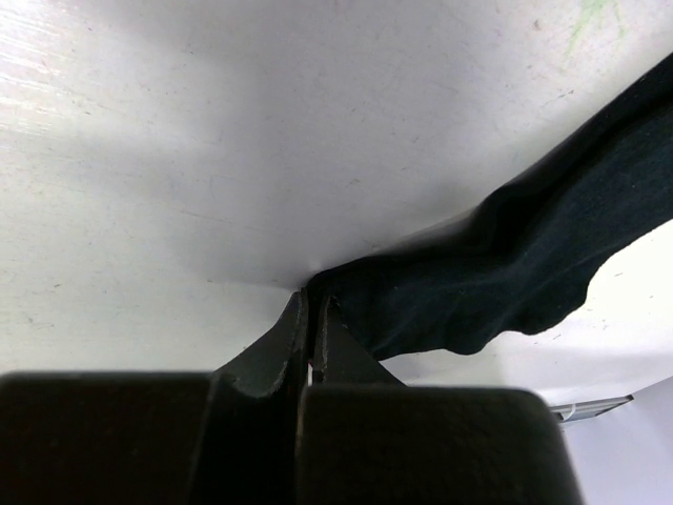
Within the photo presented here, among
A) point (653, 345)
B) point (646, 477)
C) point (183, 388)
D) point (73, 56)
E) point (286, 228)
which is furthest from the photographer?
point (646, 477)

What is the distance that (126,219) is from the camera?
0.347 ft

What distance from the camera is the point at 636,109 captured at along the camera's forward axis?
0.116m

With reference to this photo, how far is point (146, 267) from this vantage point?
0.122 m

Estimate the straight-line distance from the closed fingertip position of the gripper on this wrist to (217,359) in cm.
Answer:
6.4

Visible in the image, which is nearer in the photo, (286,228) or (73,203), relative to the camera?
(73,203)

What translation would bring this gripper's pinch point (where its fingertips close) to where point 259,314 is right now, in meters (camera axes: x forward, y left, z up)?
(0.011, 0.024, -0.005)

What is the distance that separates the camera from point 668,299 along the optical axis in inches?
11.15

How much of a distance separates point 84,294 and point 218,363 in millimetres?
75

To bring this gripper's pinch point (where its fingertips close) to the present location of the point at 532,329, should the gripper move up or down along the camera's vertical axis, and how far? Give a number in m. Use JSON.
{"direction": "down", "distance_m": 0.020}

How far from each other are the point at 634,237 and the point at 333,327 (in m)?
0.135

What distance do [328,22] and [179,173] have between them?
0.048 meters

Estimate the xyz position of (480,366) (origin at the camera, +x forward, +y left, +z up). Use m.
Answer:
(0.298, -0.105, -0.081)

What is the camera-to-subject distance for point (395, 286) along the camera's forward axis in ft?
0.498

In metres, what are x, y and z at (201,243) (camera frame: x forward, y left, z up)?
(0.120, 0.039, 0.003)

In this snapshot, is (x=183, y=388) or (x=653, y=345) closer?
(x=183, y=388)

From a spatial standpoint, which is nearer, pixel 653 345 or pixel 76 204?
pixel 76 204

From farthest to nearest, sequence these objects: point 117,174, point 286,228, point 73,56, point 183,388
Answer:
point 286,228 → point 117,174 → point 73,56 → point 183,388

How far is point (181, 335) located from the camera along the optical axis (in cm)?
15.8

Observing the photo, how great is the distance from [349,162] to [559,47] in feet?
0.187

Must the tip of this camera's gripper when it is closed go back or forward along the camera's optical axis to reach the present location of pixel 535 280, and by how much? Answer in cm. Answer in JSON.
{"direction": "forward", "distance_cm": 2.5}

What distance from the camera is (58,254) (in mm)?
109

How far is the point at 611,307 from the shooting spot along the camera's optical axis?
26.7 cm

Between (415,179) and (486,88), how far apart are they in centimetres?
3.1

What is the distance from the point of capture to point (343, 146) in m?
0.105

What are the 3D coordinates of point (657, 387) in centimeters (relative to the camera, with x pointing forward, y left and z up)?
(64.8, -51.4, -21.1)

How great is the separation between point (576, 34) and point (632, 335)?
33.4 cm
